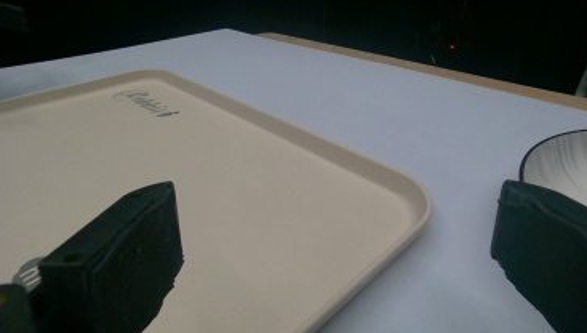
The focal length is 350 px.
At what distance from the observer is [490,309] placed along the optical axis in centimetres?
14.5

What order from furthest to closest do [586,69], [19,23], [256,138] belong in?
[586,69] → [19,23] → [256,138]

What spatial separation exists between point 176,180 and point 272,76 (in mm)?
231

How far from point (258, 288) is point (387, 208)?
0.09 m

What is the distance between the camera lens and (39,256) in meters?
0.18

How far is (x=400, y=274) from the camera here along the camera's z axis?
0.536ft

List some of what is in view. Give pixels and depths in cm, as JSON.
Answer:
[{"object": "plate", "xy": [586, 168], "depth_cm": 20.2}]

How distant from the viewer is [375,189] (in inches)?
8.51

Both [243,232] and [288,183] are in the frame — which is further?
[288,183]

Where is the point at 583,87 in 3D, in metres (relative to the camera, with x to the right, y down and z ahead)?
(1.106, -0.302, 1.291)

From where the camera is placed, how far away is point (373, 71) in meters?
0.43

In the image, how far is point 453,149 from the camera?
0.855 feet

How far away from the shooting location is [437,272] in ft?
0.54

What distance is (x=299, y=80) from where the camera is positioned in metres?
0.41

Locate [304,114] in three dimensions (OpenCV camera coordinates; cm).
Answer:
(1.1, -4.8, 32.5)

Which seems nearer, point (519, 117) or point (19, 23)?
point (519, 117)

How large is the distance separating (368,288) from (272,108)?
0.22m

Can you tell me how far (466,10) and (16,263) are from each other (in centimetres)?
198.2
